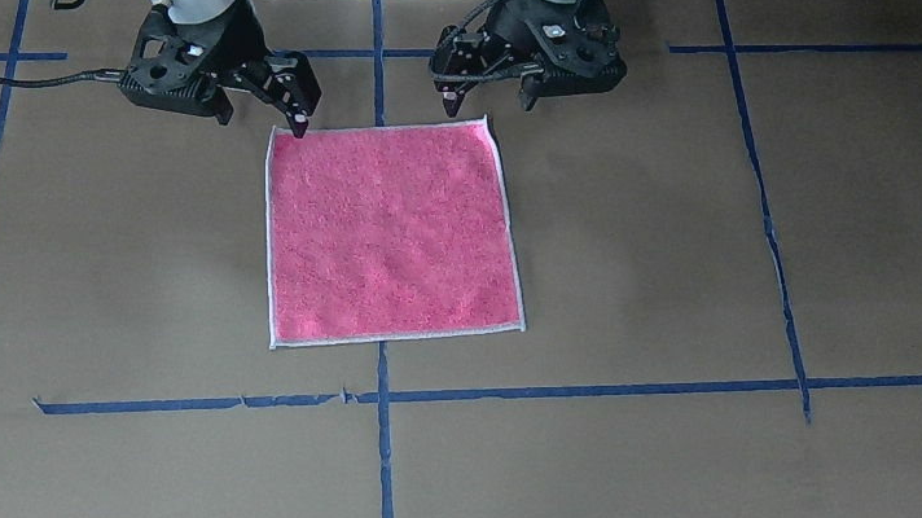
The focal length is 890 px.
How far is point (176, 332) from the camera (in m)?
0.851
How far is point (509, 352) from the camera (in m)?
0.860
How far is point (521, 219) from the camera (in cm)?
91.8
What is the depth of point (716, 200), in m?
0.942
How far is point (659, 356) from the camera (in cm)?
86.5
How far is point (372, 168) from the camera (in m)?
0.933
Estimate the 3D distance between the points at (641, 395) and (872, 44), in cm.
52.6
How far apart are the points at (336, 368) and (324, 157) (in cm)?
23.1
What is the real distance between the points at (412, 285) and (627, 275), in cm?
21.7
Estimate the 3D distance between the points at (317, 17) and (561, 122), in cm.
30.2
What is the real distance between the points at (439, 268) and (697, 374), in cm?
26.9
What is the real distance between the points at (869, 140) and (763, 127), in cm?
11.6
